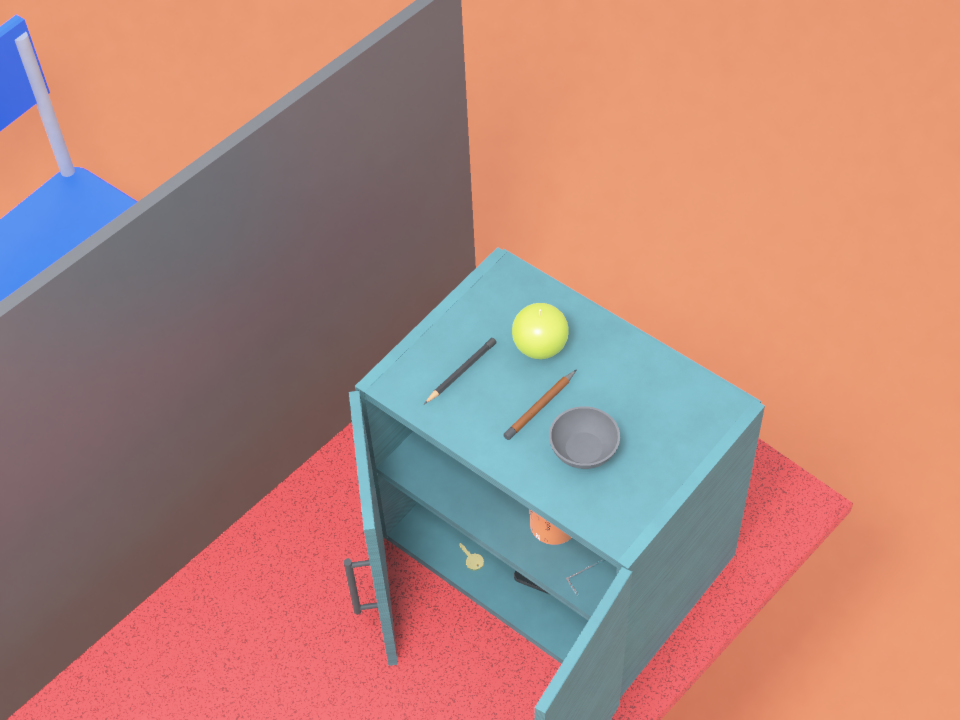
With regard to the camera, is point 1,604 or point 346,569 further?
point 1,604

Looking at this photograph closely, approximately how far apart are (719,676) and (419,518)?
0.870m

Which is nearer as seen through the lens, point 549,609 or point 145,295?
point 145,295

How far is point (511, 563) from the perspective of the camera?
6.974 feet

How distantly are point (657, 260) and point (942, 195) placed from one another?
2.279ft

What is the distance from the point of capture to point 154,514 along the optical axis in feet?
8.072

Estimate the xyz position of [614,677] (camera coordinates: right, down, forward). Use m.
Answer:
(0.178, 0.420, 2.085)

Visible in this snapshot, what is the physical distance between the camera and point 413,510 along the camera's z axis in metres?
2.391

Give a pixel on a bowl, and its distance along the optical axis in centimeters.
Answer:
[584,437], 200.8 centimeters

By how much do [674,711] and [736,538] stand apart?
0.740 m

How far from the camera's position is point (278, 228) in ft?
7.498

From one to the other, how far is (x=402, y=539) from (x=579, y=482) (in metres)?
0.472

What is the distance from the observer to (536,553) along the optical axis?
2128mm

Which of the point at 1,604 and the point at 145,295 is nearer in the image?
the point at 145,295

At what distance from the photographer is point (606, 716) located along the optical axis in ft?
7.066

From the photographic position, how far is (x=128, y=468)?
233.6 cm

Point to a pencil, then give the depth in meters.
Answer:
[462, 369], 2.071 meters

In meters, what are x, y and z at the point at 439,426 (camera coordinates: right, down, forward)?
(-0.052, 0.086, 2.030)

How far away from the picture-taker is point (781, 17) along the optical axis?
158.65 inches
